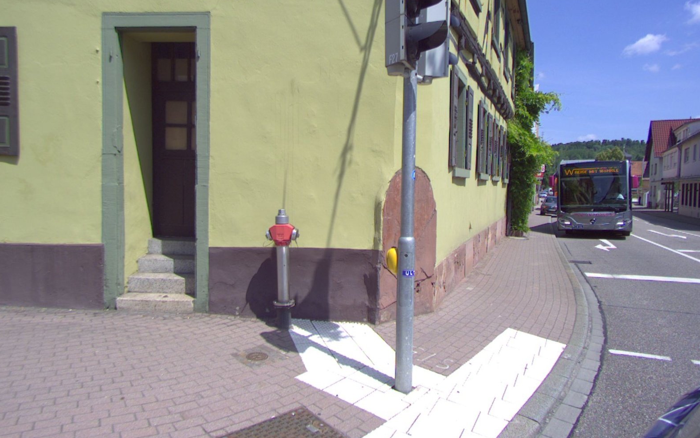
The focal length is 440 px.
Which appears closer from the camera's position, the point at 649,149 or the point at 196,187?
the point at 196,187

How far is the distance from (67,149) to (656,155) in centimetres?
7750

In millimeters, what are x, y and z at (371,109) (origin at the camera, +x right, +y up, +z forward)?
(231, 1166, 4858)

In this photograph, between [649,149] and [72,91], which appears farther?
[649,149]

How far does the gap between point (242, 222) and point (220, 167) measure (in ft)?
2.14

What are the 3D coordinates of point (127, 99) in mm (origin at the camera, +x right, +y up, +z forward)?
(-2660, 1366, 5037)

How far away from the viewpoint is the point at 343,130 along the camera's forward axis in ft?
16.0

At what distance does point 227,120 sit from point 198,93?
445mm

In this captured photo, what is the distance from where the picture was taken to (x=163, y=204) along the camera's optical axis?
19.4 ft

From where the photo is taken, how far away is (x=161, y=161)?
231 inches

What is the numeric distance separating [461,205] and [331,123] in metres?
3.43

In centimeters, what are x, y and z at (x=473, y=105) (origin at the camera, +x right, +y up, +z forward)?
(218, 193, 793)

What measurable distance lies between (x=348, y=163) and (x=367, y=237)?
2.69 feet

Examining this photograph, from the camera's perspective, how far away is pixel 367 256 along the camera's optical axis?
4744mm

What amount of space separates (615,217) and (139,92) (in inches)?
692

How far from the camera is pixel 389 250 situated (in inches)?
194

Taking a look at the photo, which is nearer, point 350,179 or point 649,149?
point 350,179

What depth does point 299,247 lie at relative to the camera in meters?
4.89

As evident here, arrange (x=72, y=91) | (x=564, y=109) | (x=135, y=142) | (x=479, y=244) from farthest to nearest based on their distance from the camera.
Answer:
(x=564, y=109), (x=479, y=244), (x=135, y=142), (x=72, y=91)

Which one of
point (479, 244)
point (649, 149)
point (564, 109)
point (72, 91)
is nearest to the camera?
point (72, 91)

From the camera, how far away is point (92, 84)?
4.73 m

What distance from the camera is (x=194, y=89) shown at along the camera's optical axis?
4841 mm

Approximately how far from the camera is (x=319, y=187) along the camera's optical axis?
491cm
